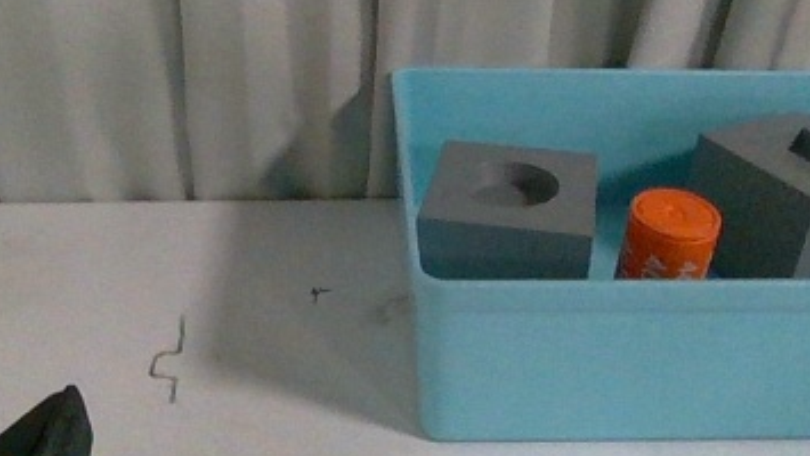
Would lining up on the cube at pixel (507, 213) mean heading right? Yes
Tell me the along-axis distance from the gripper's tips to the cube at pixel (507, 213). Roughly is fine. Estimated 0.32 m.
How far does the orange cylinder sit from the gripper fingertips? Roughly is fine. 0.38 m from the fingertips.
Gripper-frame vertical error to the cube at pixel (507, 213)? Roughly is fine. The gripper's vertical error to the cube at pixel (507, 213), expressed in its own frame, is 0.16 m down.
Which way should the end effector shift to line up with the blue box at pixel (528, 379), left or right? Confirmed: right.
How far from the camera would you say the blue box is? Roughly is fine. The depth is 0.42 m.
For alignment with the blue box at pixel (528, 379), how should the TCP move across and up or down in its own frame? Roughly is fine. Move 0.07 m to the right and 0.21 m down.
